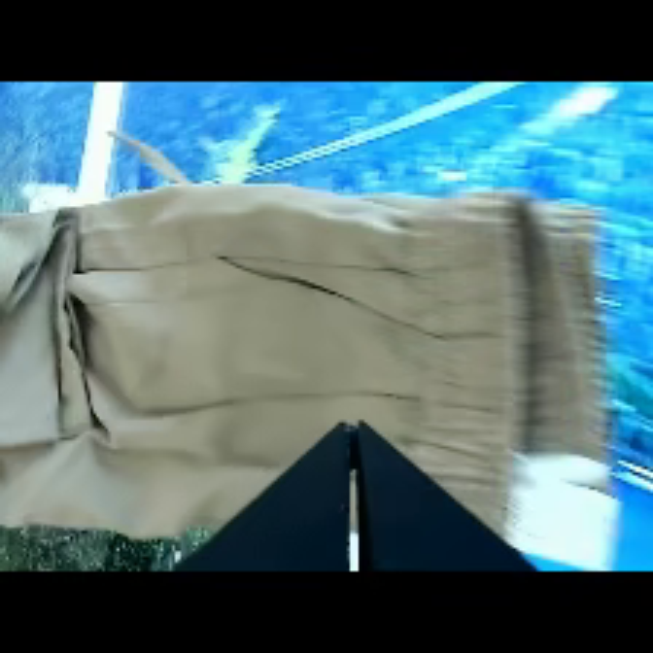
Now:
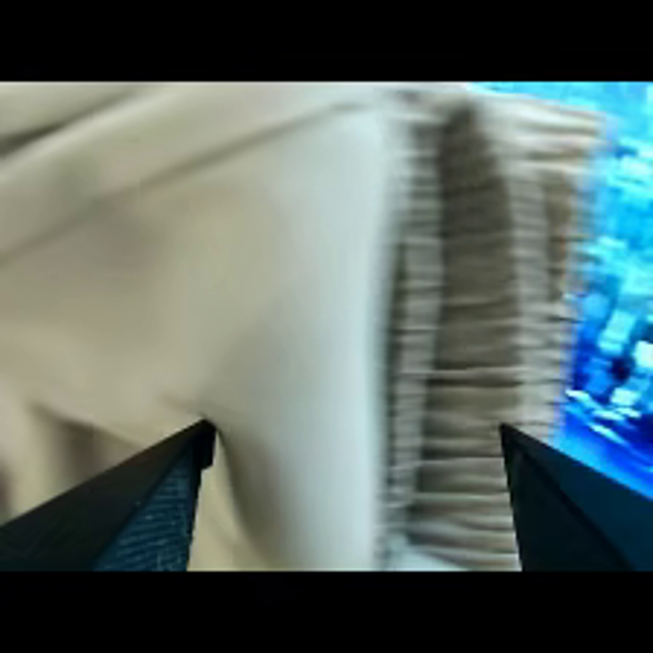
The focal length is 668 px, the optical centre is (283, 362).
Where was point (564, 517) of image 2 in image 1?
on the gripper
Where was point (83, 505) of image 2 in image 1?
on the gripper
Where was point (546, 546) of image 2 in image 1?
on the gripper
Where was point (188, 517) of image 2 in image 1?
on the gripper
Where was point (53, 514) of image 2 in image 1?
on the gripper
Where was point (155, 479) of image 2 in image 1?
on the gripper
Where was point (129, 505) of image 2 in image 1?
on the gripper
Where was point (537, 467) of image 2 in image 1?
on the gripper
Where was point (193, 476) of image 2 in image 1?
on the gripper
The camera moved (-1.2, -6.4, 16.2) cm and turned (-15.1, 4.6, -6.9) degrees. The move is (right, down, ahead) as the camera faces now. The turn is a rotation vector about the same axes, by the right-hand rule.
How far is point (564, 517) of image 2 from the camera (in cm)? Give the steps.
In image 1: it moves with the camera, so can't triangulate
Estimated depth ~ 12.9 cm
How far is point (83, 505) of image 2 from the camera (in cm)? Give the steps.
In image 1: it moves with the camera, so can't triangulate
Estimated depth ~ 11.9 cm
